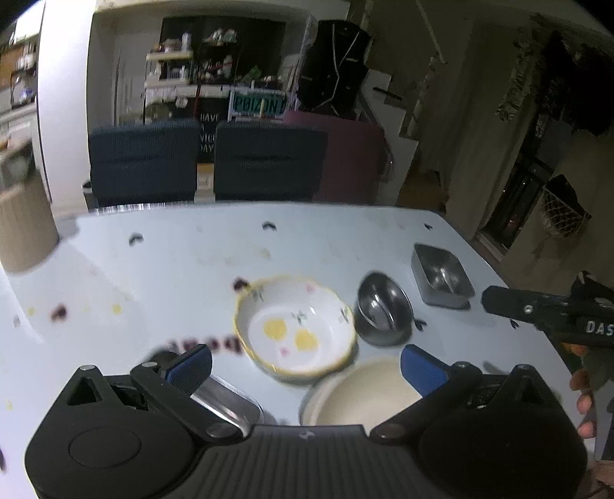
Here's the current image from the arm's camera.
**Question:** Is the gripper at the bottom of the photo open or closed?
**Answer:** The gripper is open, with a clear gap between its two black fingers.

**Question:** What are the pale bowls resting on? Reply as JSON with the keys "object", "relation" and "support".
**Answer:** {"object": "pale bowls", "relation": "on", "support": "white table"}

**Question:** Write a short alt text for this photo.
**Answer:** A black gripper reaches over a white table holding pale bowls and dark grey containers, with chairs and shelves behind.

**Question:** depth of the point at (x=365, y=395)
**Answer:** 285 millimetres

